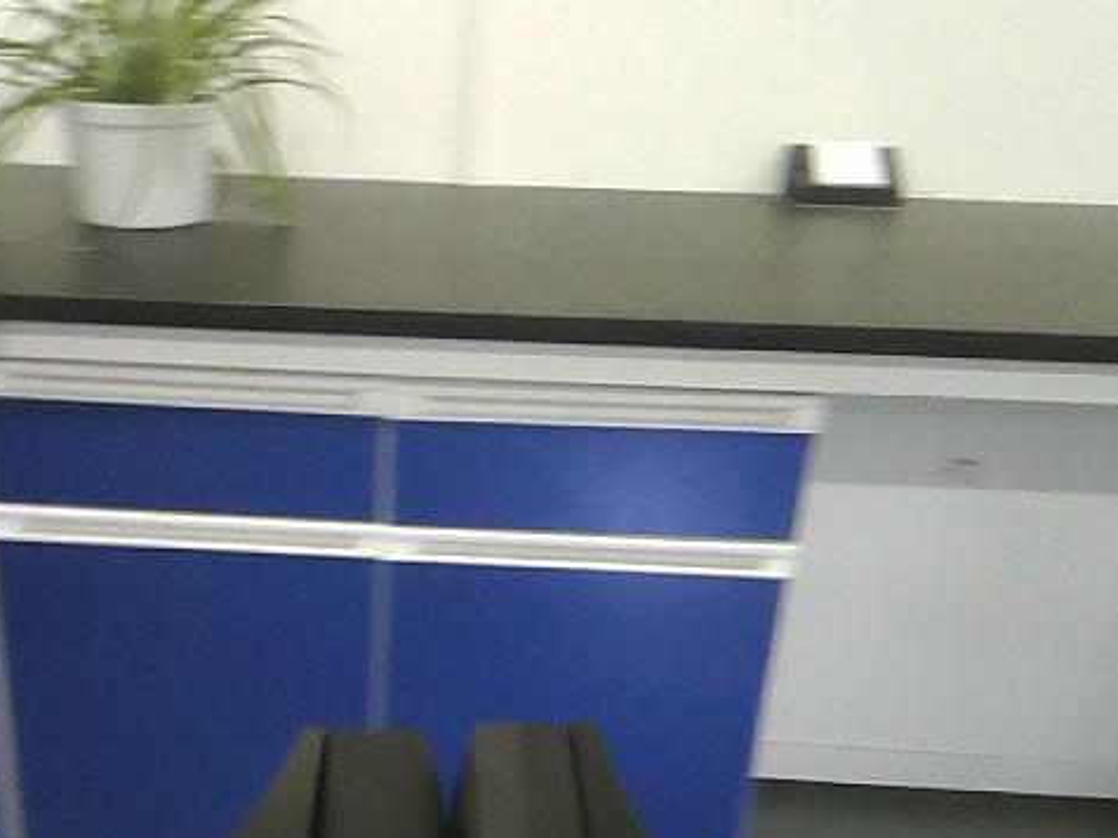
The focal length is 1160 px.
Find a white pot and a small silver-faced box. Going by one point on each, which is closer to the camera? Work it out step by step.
White pot: pixel (147, 118), depth ≈ 126.2 cm
Small silver-faced box: pixel (841, 170), depth ≈ 158.0 cm
Compare the depths: 126.2 < 158.0
Answer: white pot
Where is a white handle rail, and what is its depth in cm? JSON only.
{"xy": [384, 542], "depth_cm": 111.8}
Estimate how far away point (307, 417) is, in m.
1.069
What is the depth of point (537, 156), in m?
1.646
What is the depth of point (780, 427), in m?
1.057
